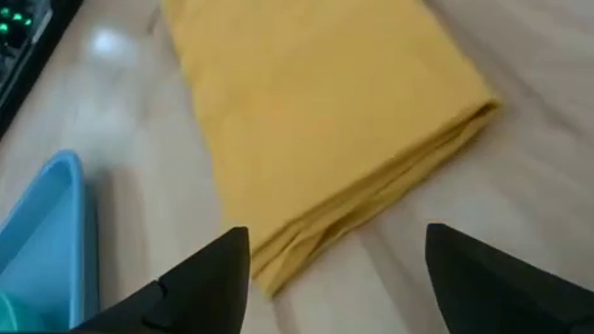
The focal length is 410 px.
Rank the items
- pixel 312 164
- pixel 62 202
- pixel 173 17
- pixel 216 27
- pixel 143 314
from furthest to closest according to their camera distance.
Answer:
pixel 62 202 → pixel 173 17 → pixel 216 27 → pixel 312 164 → pixel 143 314

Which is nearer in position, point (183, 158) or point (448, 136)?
point (448, 136)

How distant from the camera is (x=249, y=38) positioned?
0.228 meters

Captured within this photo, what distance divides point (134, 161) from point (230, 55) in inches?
4.83

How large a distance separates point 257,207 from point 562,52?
12.3 centimetres

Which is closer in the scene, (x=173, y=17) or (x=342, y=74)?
(x=342, y=74)

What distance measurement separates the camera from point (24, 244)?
40.5 centimetres

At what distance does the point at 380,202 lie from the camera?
0.150 m

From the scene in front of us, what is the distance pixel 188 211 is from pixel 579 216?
18.7 centimetres

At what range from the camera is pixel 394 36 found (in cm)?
15.9

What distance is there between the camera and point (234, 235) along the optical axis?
0.099 meters

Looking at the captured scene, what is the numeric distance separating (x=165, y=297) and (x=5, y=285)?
17.48 inches

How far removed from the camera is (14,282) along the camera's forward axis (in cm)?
39.1

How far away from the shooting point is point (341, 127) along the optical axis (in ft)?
0.528

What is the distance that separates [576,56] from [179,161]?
0.692 feet

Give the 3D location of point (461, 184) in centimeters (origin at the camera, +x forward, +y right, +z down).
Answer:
(13.6, 5.4, 0.6)

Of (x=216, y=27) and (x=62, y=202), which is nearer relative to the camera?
(x=216, y=27)

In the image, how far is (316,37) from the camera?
7.49 inches

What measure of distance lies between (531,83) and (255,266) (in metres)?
0.121

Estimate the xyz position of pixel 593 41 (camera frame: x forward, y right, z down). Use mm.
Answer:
(123, 89, -38)

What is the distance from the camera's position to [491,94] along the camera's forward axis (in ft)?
0.416

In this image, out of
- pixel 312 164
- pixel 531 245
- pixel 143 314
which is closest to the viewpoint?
pixel 143 314

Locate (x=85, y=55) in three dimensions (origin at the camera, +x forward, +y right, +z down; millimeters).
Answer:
(492, -254, -135)
